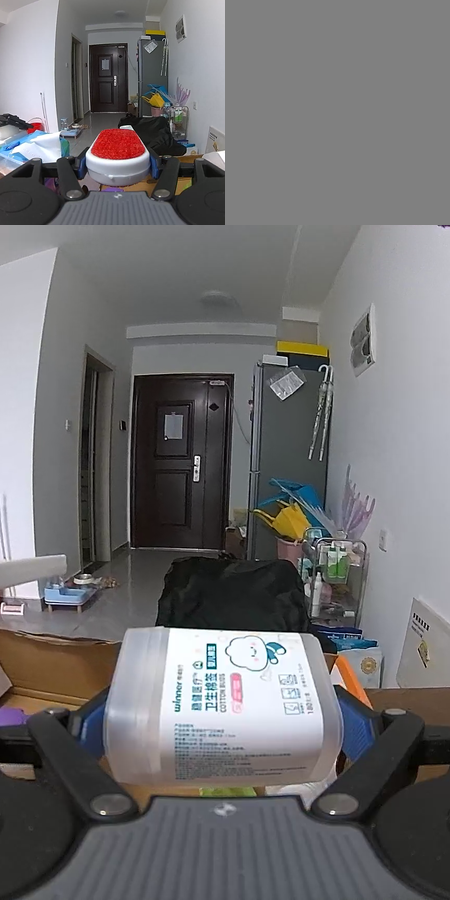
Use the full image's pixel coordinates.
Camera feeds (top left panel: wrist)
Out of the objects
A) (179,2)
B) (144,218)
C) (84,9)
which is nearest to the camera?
(144,218)

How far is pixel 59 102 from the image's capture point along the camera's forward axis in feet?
8.545

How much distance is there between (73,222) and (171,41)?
2713mm

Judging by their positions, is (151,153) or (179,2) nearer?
(151,153)

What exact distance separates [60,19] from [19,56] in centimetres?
103.8

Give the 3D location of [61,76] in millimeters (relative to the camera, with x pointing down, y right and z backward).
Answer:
(-676, -953, -2659)

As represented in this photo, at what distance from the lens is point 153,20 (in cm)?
298.3

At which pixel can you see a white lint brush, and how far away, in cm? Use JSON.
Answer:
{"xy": [118, 156], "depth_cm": 10.4}

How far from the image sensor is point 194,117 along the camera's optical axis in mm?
1536

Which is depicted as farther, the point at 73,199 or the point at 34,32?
the point at 34,32

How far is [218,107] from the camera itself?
103.3 cm

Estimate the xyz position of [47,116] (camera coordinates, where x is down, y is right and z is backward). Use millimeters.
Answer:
(77, -1143, -2495)

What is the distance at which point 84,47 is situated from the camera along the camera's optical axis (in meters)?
3.926

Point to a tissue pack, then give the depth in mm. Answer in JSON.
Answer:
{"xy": [33, 147], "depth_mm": 238}

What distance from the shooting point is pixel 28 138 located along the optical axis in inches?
10.42

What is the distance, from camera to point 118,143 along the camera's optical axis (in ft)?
0.407

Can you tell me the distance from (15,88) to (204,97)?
301.4 cm

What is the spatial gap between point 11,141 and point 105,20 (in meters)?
4.260

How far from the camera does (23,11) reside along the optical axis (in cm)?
213.1
